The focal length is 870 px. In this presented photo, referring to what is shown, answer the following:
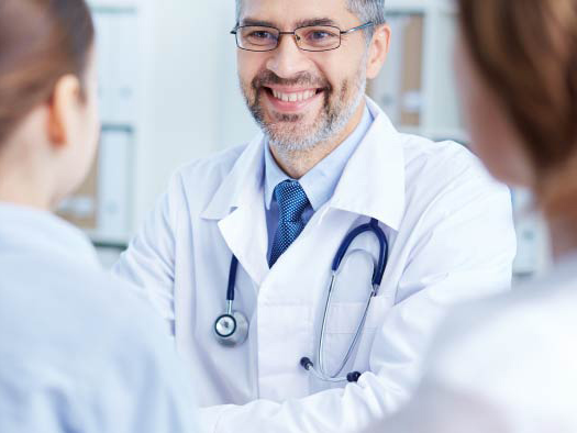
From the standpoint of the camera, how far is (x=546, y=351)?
24.0 inches

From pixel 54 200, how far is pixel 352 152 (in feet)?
2.83

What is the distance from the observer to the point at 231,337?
5.11 ft

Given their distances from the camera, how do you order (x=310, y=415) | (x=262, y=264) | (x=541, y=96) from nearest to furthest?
(x=541, y=96)
(x=310, y=415)
(x=262, y=264)

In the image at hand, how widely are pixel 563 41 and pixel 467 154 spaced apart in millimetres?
1035

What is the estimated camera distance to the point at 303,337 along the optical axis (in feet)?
5.01

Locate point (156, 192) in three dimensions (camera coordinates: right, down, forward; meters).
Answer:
(-0.52, -0.09, 3.41)

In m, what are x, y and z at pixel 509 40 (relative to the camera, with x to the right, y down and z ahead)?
(0.17, -0.13, 0.67)

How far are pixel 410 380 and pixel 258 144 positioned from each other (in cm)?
61

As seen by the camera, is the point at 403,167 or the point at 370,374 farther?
the point at 403,167

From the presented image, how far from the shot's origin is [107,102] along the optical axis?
10.6 feet

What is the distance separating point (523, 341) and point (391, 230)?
0.94 metres

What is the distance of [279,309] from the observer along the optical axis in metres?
1.53

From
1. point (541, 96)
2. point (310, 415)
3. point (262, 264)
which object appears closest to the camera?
point (541, 96)

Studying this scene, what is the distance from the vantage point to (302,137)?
167 centimetres

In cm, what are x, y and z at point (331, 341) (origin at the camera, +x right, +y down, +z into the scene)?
(7, 22, 152)

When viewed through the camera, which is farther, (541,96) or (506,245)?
(506,245)

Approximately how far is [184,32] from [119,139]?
50 cm

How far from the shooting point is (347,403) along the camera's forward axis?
52.9 inches

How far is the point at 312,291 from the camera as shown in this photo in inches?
60.6

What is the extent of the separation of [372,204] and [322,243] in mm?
114

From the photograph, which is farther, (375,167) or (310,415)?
(375,167)

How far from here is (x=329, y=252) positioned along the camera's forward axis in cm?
157
